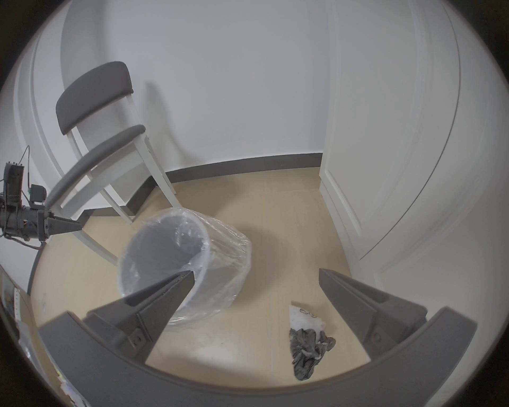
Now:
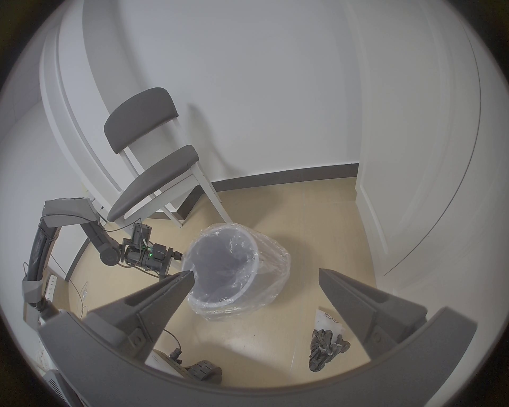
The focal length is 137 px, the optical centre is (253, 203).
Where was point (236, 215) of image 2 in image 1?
[191, 207]
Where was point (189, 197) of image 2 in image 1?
[140, 189]
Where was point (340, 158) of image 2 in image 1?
[303, 147]
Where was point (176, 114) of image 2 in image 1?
[131, 91]
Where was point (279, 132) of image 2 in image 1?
[240, 116]
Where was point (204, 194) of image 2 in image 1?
[155, 184]
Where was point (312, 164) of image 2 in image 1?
[275, 152]
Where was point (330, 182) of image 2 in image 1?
[292, 171]
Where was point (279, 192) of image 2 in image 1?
[239, 182]
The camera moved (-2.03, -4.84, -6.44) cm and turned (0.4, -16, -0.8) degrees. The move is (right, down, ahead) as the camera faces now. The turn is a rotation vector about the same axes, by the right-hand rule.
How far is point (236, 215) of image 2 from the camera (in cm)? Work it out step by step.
Same point in image 1: (191, 207)
Lens distortion: small
With the camera's turn undone = (191, 207) rotated by (-0.4, 16, 0.8) degrees = (233, 207)
Disparity in y = 207 - 215 = -8 px, too small to triangulate
Depth by eye ~ 79.2 cm
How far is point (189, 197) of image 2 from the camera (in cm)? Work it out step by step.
Same point in image 1: (140, 189)
Lens distortion: too large to triangulate
Depth by eye ~ 98.5 cm
